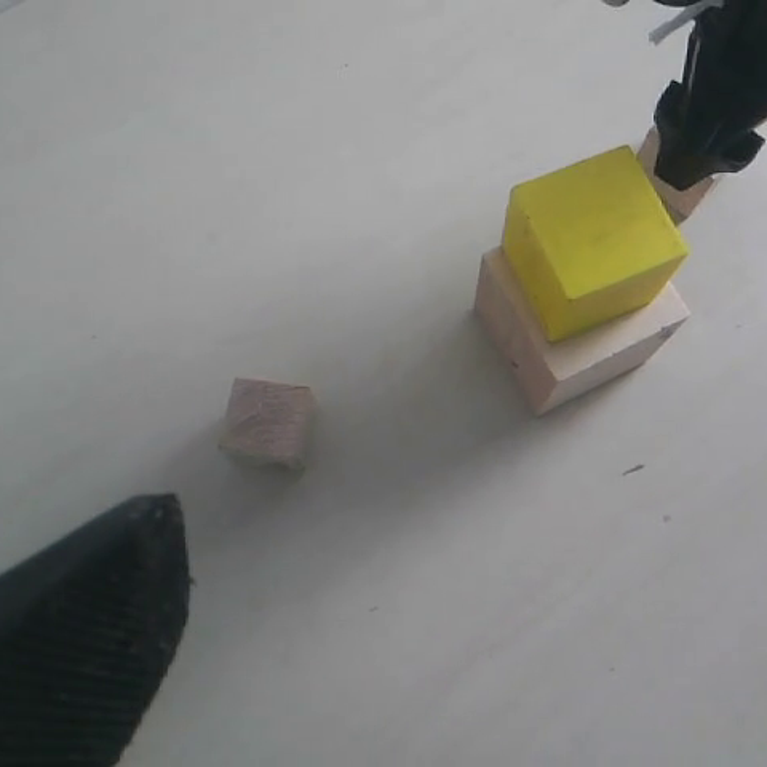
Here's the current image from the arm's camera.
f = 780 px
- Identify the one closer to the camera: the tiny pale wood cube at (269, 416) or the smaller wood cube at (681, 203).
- The tiny pale wood cube is the nearer one.
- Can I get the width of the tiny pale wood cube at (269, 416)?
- Just about 4.2 centimeters.
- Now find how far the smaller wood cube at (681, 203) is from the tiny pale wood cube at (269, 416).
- approx 28.3 centimeters
